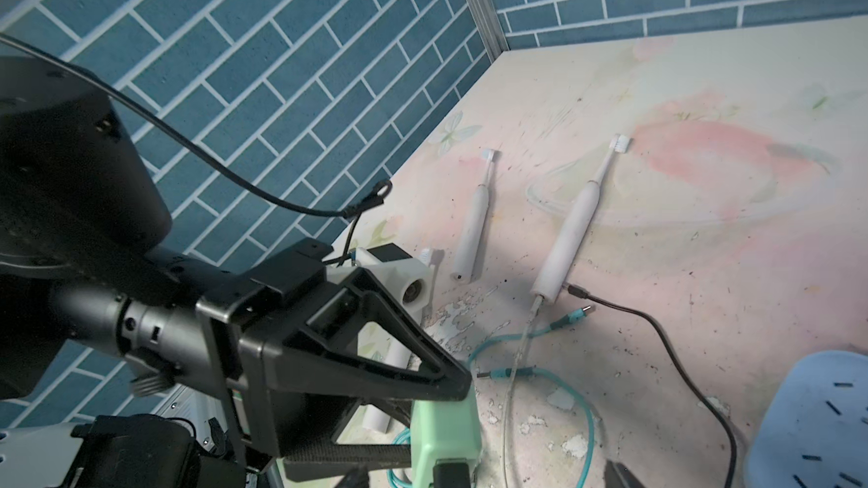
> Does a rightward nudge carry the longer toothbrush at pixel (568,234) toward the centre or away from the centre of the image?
away from the centre
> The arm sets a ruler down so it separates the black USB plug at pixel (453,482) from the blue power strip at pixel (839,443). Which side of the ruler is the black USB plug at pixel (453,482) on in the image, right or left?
left
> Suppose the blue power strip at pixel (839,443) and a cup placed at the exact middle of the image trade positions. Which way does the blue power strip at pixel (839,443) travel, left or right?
left
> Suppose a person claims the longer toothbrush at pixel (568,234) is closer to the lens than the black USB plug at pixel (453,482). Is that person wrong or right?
wrong
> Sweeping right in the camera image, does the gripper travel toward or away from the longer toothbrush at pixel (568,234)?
toward
